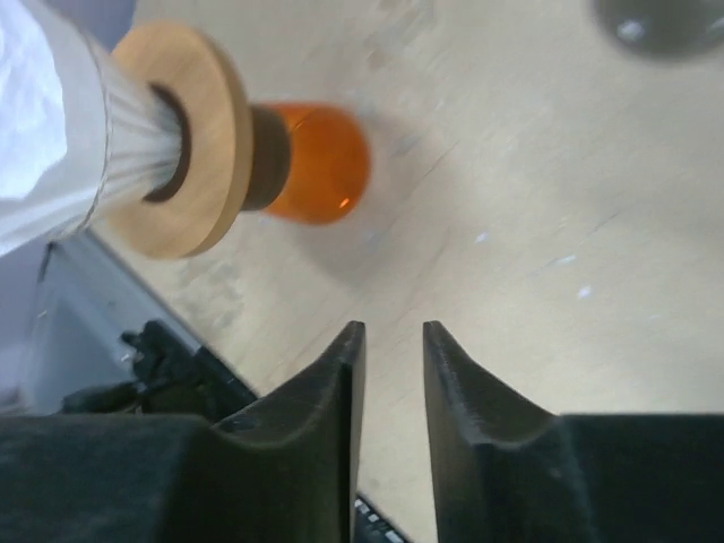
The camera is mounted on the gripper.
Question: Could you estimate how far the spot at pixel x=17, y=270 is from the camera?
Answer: 58.8 cm.

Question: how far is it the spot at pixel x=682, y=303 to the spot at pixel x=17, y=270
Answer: 65.9 cm.

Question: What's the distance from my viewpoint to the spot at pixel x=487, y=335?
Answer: 31.7 cm.

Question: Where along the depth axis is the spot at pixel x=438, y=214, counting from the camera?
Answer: 32.9 cm.

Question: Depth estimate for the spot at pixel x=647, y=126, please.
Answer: 25.6 cm.

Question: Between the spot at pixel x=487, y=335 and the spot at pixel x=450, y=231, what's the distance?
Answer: 7.3 cm.

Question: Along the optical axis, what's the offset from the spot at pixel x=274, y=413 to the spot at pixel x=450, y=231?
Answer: 24.5 cm.

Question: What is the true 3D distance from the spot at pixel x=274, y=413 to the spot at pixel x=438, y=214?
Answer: 26.5 cm.

